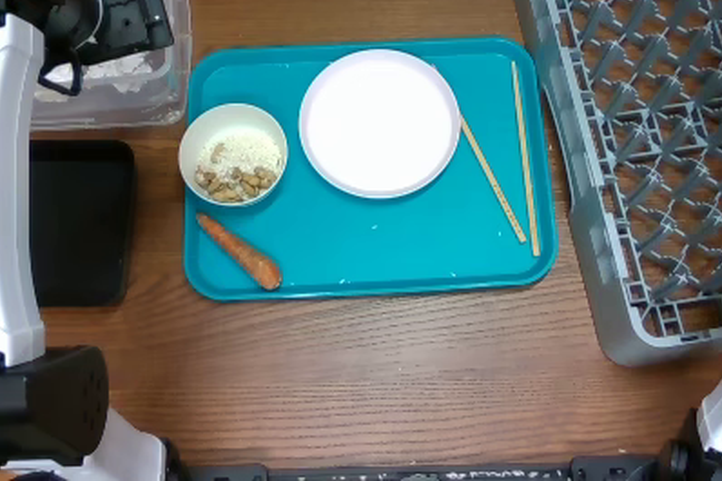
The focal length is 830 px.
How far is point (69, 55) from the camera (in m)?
0.60
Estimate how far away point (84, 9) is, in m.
0.55
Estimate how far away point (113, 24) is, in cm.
60.0
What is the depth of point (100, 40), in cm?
59.8
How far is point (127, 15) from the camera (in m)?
0.60
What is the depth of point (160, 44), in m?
0.62
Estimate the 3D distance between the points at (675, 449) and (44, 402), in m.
0.53
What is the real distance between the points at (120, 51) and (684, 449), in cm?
56.4
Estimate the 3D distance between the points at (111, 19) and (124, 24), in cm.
1.0
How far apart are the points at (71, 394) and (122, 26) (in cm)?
26.9
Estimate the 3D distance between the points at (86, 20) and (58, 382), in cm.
24.3
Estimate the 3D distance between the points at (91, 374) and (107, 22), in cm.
25.2
